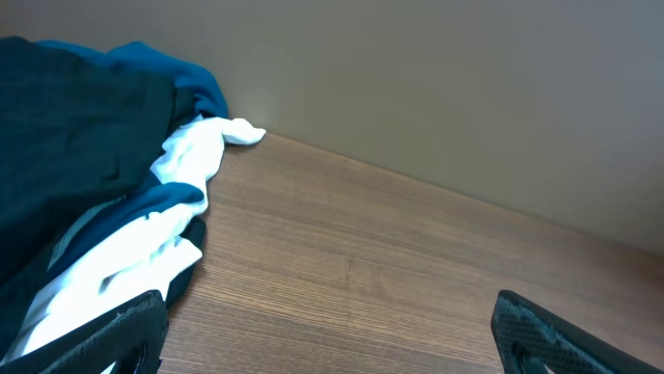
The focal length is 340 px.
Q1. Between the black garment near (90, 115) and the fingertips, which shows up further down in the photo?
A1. the fingertips

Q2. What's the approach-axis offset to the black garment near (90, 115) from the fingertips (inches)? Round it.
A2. roughly 11 inches

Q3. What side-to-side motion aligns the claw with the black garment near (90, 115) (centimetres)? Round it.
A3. 25 centimetres left

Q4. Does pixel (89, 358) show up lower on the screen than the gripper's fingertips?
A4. yes

